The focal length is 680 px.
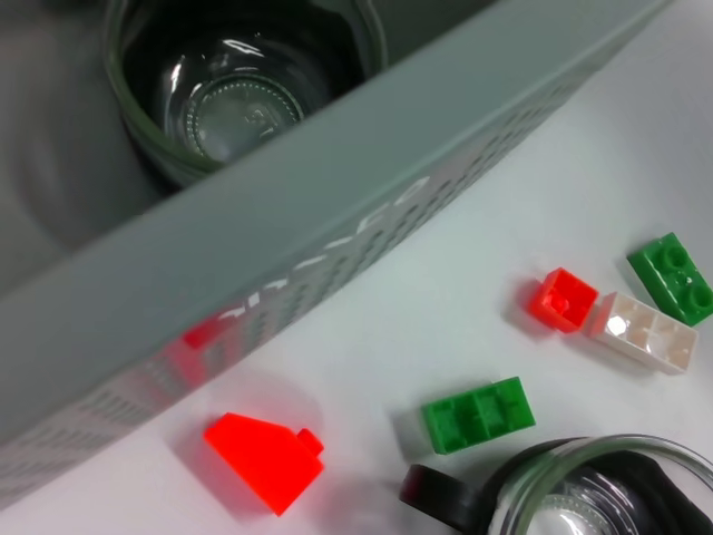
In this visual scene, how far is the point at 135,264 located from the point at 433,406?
0.164m

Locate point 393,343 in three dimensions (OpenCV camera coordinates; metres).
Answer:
(0.015, 0.024, 0.225)

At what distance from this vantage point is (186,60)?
216 mm

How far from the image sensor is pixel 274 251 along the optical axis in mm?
61

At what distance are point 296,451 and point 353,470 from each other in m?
0.025

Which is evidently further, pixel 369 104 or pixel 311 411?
pixel 311 411

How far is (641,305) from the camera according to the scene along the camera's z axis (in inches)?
9.05

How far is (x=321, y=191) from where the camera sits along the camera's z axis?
63 mm

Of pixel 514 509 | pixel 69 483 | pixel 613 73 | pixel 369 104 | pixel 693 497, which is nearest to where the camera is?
pixel 369 104

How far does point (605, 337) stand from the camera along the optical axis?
230mm

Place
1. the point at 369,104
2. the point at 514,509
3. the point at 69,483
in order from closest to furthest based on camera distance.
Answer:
1. the point at 369,104
2. the point at 514,509
3. the point at 69,483

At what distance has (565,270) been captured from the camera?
0.228m

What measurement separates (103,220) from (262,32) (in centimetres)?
7.9

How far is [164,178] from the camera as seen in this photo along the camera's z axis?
20.3 cm

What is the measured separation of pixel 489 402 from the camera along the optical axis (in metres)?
0.215

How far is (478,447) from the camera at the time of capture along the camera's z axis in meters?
0.221

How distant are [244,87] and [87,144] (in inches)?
2.13

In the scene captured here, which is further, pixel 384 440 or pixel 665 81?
pixel 665 81

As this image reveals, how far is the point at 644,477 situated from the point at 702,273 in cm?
8.8

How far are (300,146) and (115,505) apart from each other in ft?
0.557

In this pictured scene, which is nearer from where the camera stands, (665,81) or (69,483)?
(69,483)

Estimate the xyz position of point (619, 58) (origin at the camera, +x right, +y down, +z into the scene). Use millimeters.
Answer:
(106, -84, 268)

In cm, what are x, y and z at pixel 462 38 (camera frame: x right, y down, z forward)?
(1.1, -2.4, 6.9)
